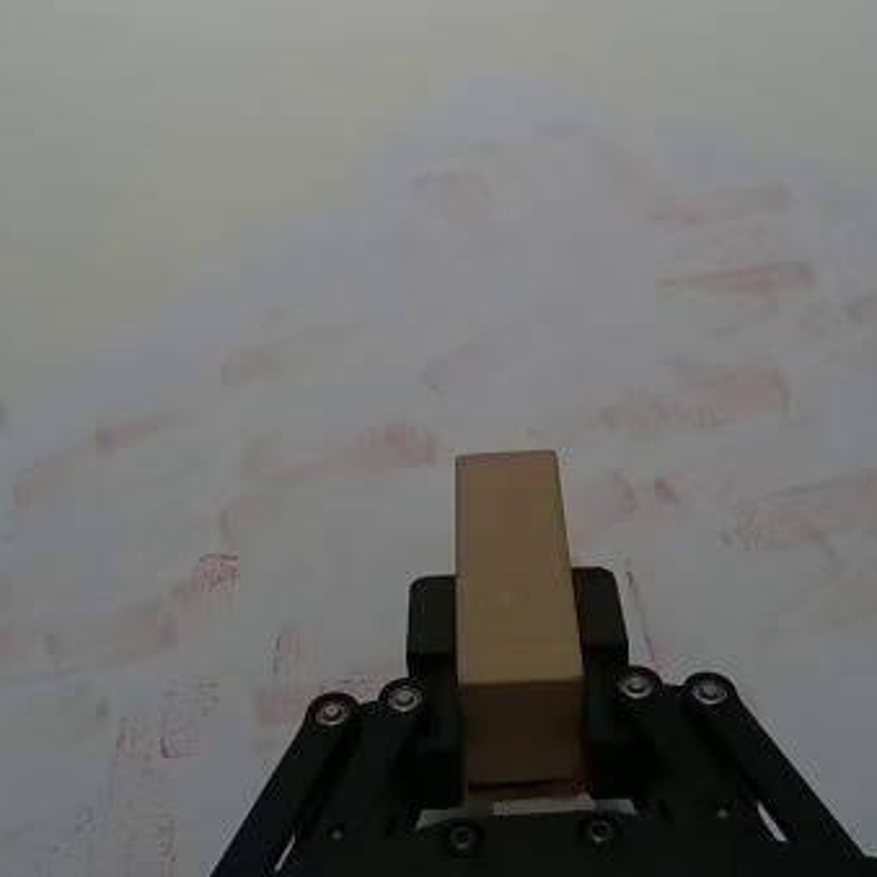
the small light-tan wooden rectangular stamp seen at (516, 552) span across - 1.9 centimetres
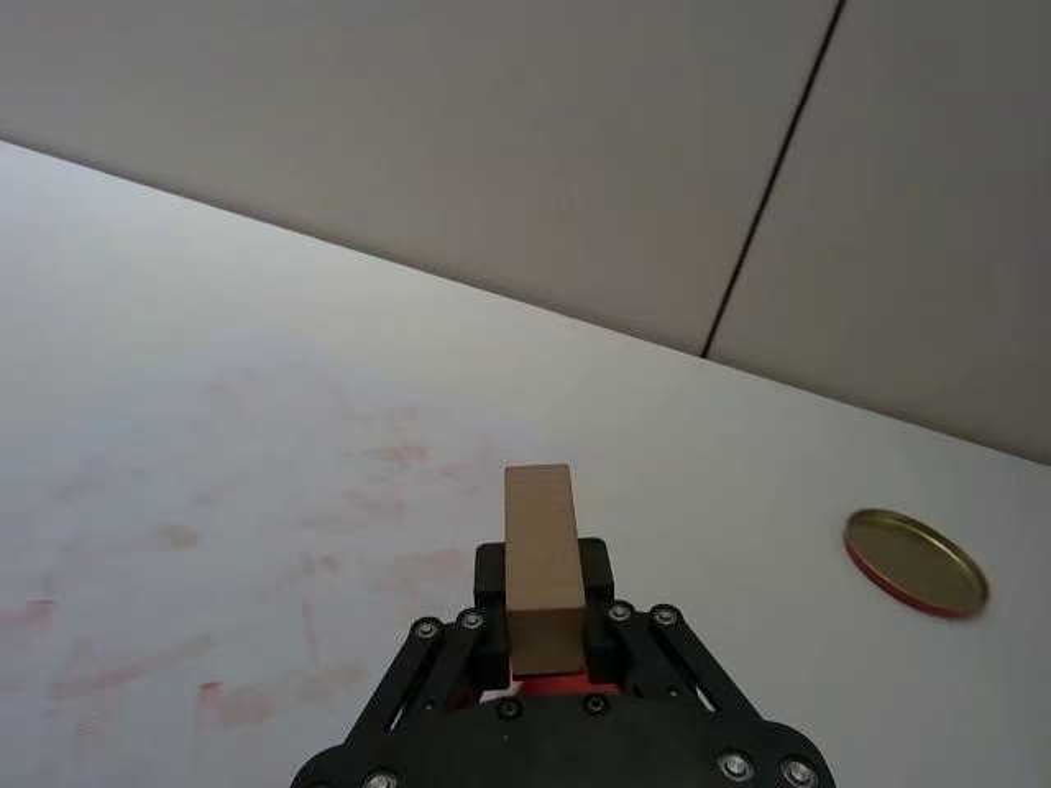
the stamp seen at (541, 529) span across - 1.8 centimetres
